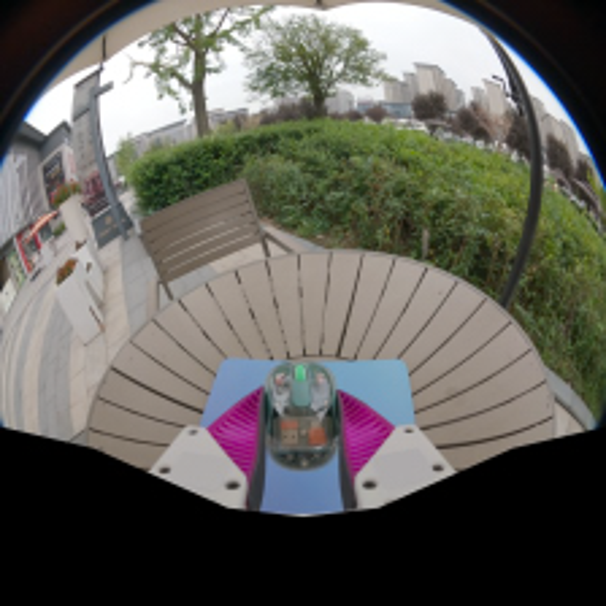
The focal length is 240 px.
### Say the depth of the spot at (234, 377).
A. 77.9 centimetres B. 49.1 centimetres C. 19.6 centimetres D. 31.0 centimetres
D

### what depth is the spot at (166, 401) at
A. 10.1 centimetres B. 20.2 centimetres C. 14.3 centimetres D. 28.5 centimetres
D

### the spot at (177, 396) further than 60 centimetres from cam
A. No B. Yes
A

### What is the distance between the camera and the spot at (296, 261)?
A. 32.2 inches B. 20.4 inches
B

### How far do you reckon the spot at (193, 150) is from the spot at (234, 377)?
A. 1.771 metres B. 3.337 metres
B

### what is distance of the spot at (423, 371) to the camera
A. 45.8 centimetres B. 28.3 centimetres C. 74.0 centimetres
B

